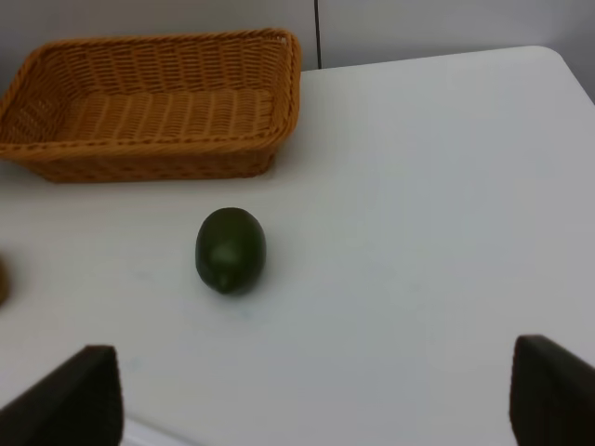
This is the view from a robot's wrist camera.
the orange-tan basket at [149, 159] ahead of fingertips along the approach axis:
39 centimeters
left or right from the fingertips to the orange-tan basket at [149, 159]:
Left
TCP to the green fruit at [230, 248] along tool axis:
28 centimeters
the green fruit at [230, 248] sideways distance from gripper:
5 centimeters left
